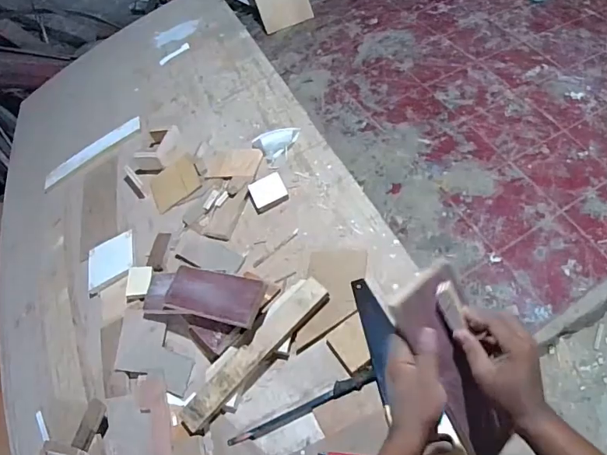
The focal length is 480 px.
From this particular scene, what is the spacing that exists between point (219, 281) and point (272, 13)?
7.555ft

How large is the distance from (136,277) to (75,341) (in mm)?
234

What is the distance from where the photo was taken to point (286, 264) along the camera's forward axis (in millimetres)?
1035

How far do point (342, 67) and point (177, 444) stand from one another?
2.04 meters

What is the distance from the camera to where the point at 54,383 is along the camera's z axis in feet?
3.41

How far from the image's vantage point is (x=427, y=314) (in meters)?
0.51

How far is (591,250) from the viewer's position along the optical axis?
1430mm

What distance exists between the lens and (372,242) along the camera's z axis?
100.2 centimetres

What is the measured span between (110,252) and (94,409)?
1.465 ft

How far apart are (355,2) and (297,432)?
8.712 feet

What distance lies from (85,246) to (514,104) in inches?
69.67

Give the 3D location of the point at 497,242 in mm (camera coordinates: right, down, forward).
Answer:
(672, 48, 1570)

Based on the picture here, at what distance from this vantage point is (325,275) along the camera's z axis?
97.8cm

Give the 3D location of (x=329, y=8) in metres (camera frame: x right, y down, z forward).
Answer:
(0.092, -1.381, 2.813)

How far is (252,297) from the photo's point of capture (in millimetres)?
910

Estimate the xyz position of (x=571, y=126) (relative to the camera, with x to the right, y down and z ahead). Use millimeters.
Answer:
(1106, -457, 1773)

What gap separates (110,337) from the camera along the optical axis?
3.466ft

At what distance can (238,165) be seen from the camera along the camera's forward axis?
4.120 feet
